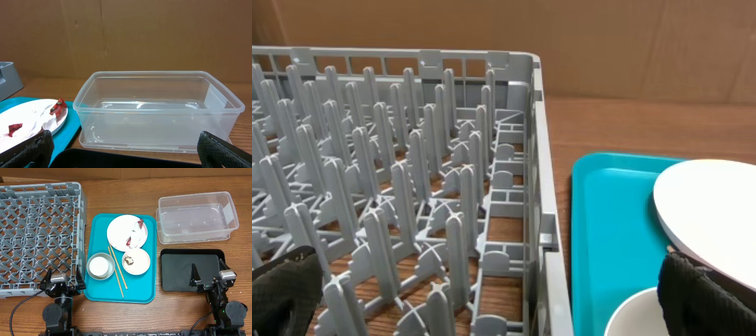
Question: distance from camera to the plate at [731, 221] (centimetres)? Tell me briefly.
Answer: About 33.7 centimetres from the camera.

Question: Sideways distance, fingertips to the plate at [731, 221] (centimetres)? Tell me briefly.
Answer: 23.1 centimetres right, more or less.

